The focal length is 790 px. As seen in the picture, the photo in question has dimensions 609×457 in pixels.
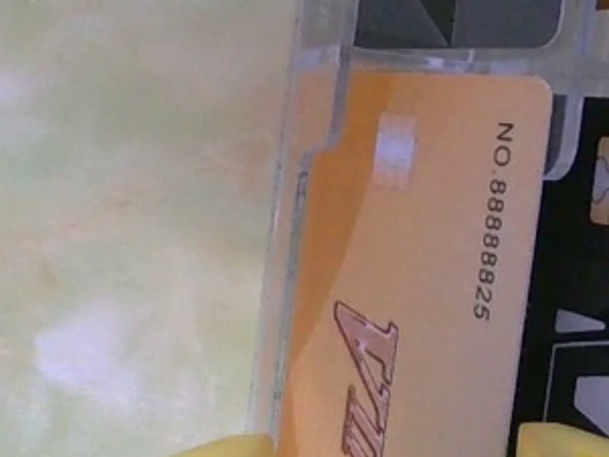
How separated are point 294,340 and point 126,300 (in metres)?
0.032

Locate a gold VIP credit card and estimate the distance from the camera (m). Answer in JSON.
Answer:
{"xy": [425, 278], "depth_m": 0.104}

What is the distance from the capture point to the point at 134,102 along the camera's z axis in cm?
13.6

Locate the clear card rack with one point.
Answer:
(314, 15)

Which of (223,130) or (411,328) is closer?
(411,328)

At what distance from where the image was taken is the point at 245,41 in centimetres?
13.6

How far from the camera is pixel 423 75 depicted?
0.105m

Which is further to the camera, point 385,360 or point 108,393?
point 108,393

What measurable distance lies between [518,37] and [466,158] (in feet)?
0.054

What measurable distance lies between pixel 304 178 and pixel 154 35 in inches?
1.46

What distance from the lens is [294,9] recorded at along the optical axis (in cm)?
13.6

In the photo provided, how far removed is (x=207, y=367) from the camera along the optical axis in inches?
5.65

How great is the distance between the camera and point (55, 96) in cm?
13.5

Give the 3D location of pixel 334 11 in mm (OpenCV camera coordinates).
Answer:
(5, -35, 125)

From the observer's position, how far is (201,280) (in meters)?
0.141

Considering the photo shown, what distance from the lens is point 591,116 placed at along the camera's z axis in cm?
9.7

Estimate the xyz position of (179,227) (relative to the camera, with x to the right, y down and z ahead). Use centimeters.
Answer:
(-2.1, 0.0, 14.0)

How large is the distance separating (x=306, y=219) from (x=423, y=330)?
30 millimetres

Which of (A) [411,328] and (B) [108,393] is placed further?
(B) [108,393]
